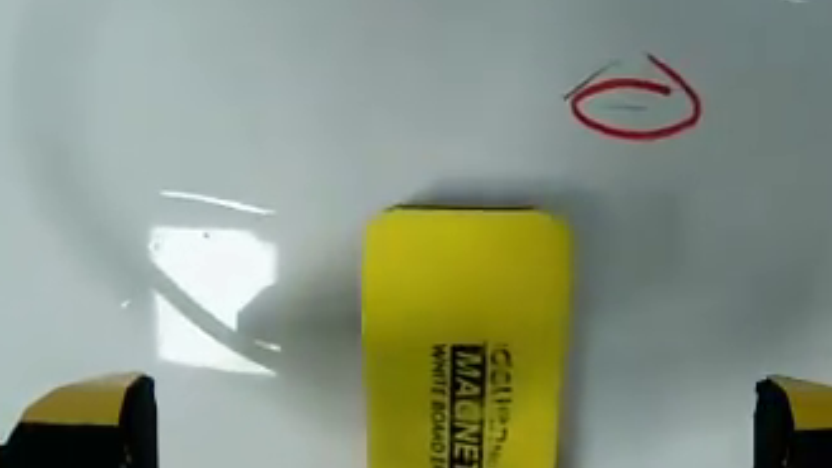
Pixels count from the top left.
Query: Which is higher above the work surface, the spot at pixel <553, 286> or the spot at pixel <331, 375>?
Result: the spot at pixel <553, 286>
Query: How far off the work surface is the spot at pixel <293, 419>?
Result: approx. 0.000 m
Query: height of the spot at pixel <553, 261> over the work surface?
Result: approx. 0.033 m
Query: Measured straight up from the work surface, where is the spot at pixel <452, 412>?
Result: approx. 0.033 m
